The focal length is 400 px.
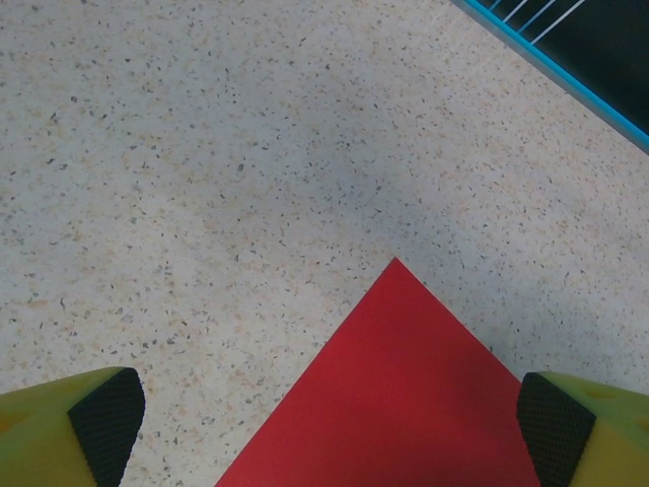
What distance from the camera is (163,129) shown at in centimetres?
23.5

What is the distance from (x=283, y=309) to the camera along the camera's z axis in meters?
0.234

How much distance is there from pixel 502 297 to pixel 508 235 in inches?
1.99

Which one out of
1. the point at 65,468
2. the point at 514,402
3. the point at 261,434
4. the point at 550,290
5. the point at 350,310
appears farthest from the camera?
the point at 550,290

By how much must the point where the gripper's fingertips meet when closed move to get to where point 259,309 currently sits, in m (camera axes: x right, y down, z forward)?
(-0.039, 0.005, 0.136)

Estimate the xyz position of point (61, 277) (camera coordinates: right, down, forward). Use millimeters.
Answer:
(-134, 18, 199)

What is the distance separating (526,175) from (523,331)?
0.430 feet

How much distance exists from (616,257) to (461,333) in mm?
185

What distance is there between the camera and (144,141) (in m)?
0.229

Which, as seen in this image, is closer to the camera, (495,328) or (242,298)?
(242,298)

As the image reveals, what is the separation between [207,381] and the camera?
0.211 m

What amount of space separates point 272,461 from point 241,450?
0.018 meters

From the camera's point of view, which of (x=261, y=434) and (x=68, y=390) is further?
(x=261, y=434)

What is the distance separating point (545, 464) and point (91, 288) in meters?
0.207

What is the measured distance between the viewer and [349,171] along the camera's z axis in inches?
10.69

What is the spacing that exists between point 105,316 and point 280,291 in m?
0.093

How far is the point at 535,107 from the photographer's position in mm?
356

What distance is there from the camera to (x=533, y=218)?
322 millimetres

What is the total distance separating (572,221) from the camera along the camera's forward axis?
33.7cm

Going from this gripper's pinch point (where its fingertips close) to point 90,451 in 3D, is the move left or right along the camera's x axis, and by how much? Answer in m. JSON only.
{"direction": "left", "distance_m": 0.046}

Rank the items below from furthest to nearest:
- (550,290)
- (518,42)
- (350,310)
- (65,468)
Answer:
(518,42)
(550,290)
(350,310)
(65,468)

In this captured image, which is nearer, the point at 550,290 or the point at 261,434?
the point at 261,434

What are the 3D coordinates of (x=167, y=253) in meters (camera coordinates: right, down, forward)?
(-0.087, 0.006, 0.219)

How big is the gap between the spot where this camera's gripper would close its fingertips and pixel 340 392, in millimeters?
151

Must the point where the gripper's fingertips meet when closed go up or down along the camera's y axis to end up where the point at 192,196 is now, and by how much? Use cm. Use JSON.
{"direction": "up", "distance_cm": 6.2}

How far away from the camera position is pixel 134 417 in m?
0.090

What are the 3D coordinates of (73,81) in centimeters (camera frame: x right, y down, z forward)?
(-14.4, -9.2, 22.3)
